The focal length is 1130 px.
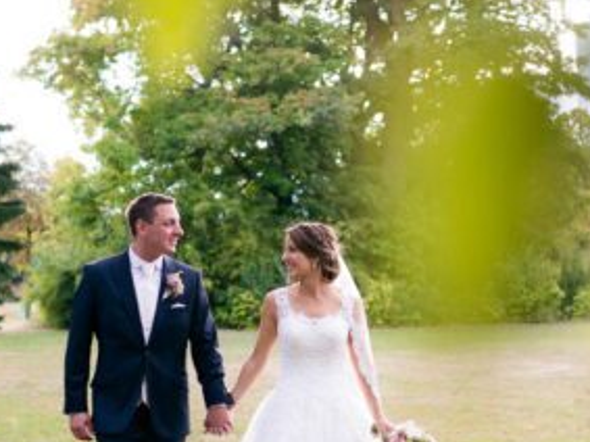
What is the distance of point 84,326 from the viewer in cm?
538

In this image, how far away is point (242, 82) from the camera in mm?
1080

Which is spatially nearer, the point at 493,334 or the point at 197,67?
the point at 493,334

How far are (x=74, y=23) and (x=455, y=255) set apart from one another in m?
0.40

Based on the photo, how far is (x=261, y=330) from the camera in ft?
19.6

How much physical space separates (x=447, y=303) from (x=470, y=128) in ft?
0.44

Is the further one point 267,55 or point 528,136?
point 267,55

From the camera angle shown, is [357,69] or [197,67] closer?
[357,69]

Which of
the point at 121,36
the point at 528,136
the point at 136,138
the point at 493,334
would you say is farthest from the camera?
the point at 136,138

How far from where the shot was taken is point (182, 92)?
1.05 metres

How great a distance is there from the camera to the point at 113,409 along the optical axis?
17.2 feet

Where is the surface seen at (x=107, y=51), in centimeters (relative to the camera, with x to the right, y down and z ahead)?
(-17, -16, 107)

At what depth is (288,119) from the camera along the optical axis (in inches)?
44.2

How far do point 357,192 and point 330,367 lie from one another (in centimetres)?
513

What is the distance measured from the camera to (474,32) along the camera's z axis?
2.30 feet

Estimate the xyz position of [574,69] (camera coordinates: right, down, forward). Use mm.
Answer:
(148, -80, 600)

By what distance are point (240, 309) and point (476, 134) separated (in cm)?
229

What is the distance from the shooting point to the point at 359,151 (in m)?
0.76

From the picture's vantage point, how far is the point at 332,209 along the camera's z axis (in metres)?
0.93

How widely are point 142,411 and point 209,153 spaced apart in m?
4.23

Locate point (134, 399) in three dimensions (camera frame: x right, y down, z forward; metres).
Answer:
(-0.75, 0.83, 5.26)

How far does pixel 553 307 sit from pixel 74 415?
198 inches

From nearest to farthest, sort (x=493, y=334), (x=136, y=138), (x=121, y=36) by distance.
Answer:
(x=493, y=334) → (x=121, y=36) → (x=136, y=138)
